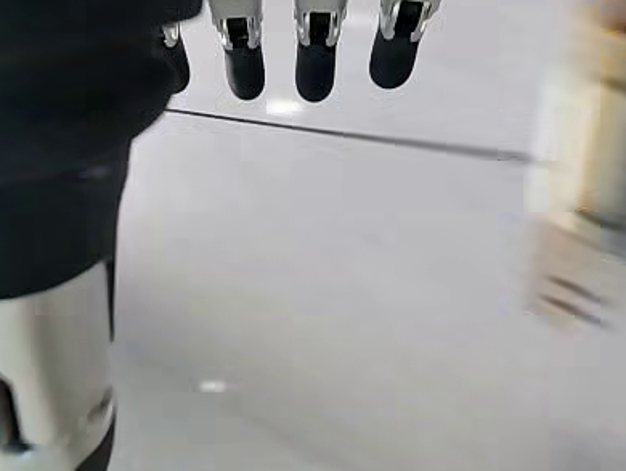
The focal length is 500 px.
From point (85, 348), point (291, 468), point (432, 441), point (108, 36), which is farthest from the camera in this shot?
point (291, 468)

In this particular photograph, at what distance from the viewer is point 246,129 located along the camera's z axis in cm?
73.7

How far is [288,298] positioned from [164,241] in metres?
0.316

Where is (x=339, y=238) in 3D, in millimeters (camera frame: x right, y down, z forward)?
(39, 5, 780)

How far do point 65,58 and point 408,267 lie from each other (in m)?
0.715

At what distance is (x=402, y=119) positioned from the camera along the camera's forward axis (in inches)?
23.95

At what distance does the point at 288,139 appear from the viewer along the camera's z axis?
2.310ft

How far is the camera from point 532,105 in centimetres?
52.5

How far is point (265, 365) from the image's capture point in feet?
3.851

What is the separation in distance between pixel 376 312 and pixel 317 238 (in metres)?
0.159

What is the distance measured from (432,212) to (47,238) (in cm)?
62.1

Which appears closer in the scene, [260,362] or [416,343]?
[416,343]

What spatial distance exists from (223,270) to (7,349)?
0.917m

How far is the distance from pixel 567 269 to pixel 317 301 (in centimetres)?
42.2

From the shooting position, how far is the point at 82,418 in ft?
0.478

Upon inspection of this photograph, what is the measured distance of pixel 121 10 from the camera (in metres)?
0.058

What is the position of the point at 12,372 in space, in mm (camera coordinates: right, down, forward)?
(-74, 34, 121)

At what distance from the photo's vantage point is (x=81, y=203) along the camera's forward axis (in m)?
0.080

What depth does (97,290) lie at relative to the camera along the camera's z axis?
120 millimetres

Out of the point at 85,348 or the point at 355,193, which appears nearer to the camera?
the point at 85,348

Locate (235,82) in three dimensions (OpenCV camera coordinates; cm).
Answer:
(-2.9, -5.7, 18.4)

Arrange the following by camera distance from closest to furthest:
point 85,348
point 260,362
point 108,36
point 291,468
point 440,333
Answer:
point 108,36 < point 85,348 < point 440,333 < point 260,362 < point 291,468

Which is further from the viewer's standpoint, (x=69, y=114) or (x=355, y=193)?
(x=355, y=193)
